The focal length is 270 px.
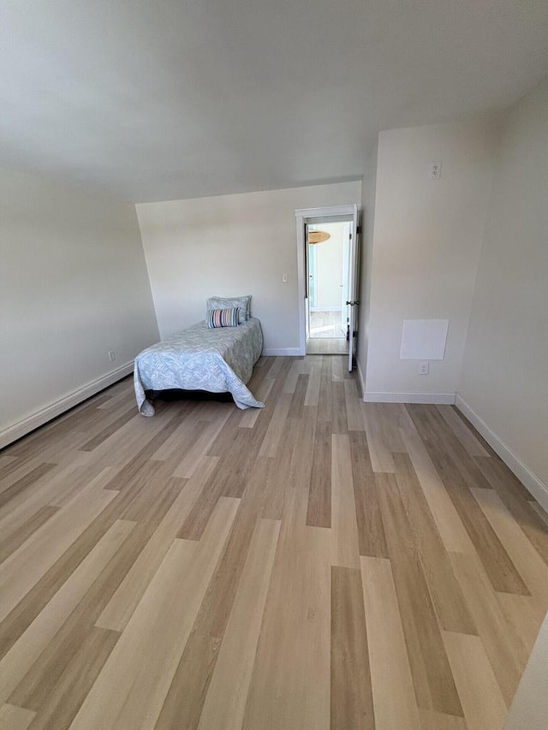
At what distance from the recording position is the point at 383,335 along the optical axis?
2529 mm

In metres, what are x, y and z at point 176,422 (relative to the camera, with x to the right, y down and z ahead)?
(-0.94, 0.55, 2.61)

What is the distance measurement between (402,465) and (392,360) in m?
1.05

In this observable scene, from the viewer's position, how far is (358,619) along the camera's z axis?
1082 millimetres

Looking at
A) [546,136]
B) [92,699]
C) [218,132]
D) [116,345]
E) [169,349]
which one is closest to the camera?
[92,699]

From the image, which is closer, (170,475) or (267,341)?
(170,475)

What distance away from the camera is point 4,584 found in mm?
1292

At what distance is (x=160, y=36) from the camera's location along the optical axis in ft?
3.89

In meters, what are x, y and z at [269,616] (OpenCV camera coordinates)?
(-0.02, 1.03, 1.11)

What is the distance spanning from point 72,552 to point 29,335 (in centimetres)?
217

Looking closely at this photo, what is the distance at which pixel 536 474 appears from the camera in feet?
5.23

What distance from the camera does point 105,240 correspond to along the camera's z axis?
138 inches

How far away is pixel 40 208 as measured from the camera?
106 inches

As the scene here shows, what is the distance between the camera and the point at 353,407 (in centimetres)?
264

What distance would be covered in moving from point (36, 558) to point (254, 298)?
3.56 metres

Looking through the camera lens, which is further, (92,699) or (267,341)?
(267,341)

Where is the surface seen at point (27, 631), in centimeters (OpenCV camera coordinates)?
(-101, 110, 111)

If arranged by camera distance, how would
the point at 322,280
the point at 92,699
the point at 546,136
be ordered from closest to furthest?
the point at 92,699, the point at 546,136, the point at 322,280

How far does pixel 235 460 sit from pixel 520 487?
72.7 inches

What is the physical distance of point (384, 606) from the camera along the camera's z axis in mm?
1116

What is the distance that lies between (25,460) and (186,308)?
9.46 feet

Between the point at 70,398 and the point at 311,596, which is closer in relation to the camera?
the point at 311,596

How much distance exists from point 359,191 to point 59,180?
3422 millimetres
